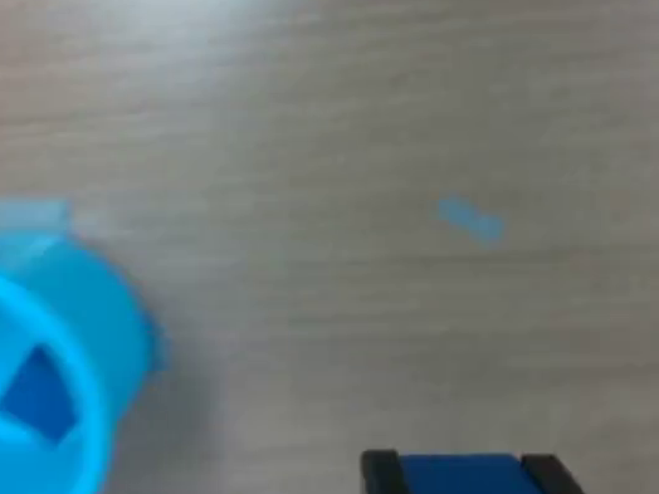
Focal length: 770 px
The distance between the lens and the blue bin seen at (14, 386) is 26.3 centimetres.
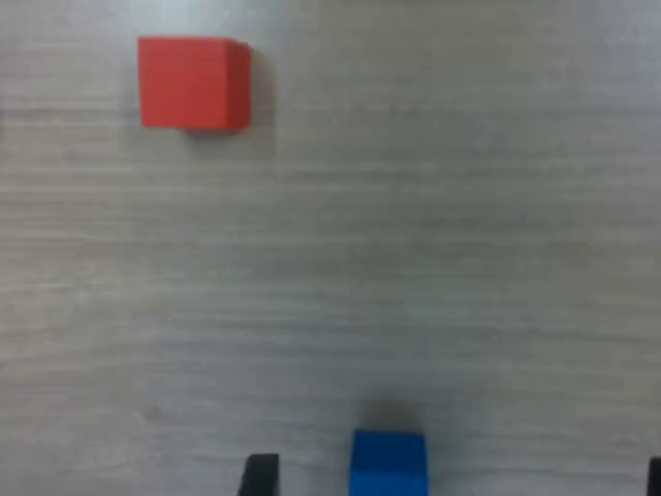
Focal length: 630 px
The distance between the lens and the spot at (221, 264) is 21.6 centimetres.
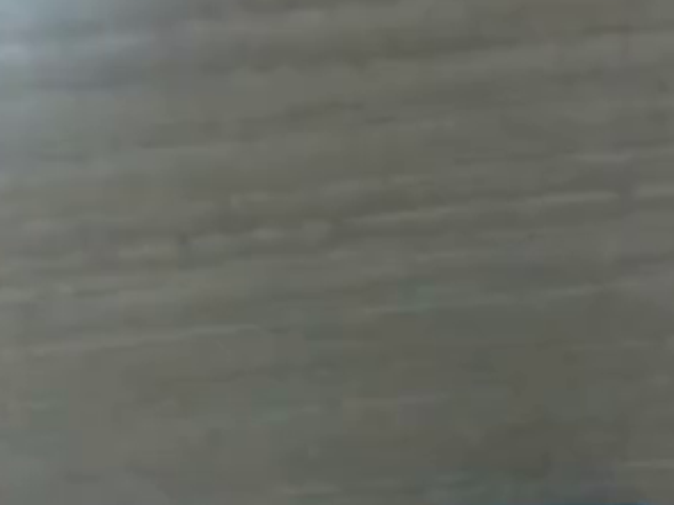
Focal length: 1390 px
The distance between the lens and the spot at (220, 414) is 17.5 centimetres.
